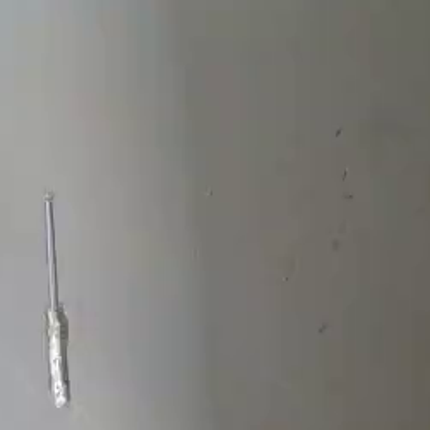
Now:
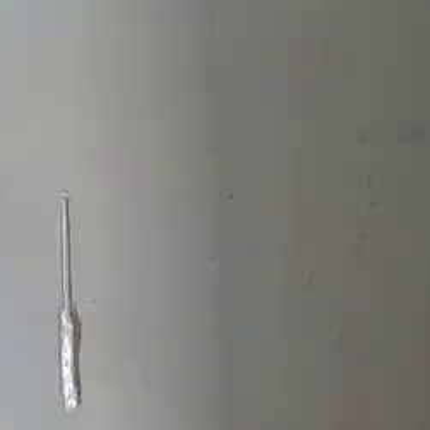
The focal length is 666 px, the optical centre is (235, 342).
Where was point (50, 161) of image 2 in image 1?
[34, 165]
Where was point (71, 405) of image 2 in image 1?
[59, 402]
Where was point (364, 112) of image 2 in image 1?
[339, 108]
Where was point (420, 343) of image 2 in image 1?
[401, 334]
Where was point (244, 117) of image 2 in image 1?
[222, 116]
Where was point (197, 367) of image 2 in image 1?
[183, 363]
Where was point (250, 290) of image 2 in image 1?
[233, 286]
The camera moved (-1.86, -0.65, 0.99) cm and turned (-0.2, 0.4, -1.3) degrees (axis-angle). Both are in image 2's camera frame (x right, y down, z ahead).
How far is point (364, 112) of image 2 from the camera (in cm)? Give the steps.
Match in image 1: (339, 108)
Lens distortion: small
With the camera's turn undone = (339, 108) rotated by (0.2, -0.4, 1.3) degrees = (340, 108)
Disparity in x = 340 − 364 = -24 px
Pixels from centre = 340 − 235 = 105 px
Depth = (focal length × move right − pixels from centre × move ahead) / disparity = (666 × (-1.86) − 105 × 0.99) / (-24) = (-1238.76 − 103.95) / (-24) = -1342.71 / (-24) = 55.9 cm
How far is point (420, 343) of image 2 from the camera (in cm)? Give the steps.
Match in image 1: (401, 334)
Lens distortion: small
With the camera's turn undone = (401, 334) rotated by (0.2, -0.4, 1.3) degrees = (396, 335)
Disparity in x = 396 − 420 = -24 px
Pixels from centre = 396 − 235 = 161 px
Depth = (focal length × move right − pixels from centre × move ahead) / disparity = (666 × (-1.86) − 161 × 0.99) / (-24) = (-1238.76 − 159.39) / (-24) = -1398.15 / (-24) = 58.3 cm
